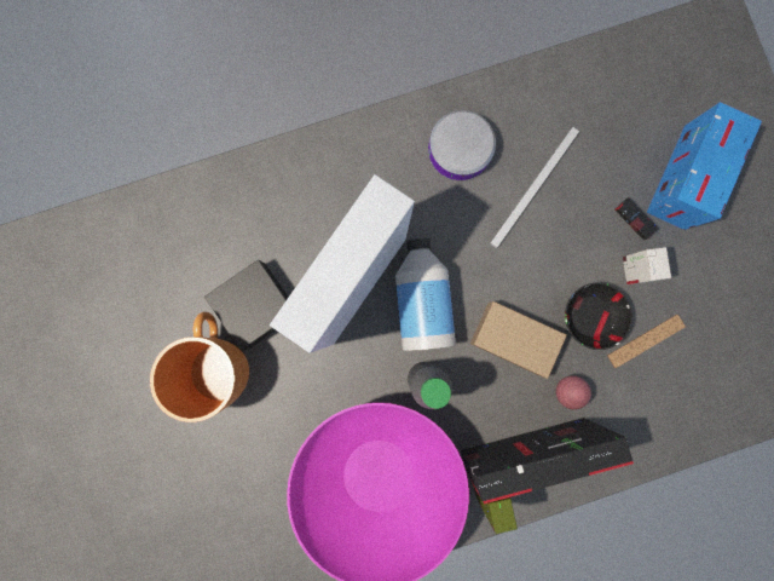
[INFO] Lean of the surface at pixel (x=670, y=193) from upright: 0°
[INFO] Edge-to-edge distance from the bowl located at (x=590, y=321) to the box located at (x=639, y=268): 2.1 cm
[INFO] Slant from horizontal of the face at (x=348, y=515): 40°
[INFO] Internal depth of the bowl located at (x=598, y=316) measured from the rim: 2.2 cm
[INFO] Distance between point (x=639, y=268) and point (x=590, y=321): 9.0 cm
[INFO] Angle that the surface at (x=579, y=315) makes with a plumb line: 90°
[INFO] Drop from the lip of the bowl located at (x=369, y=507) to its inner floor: 7.5 cm
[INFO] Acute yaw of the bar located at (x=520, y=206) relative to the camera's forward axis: 32°
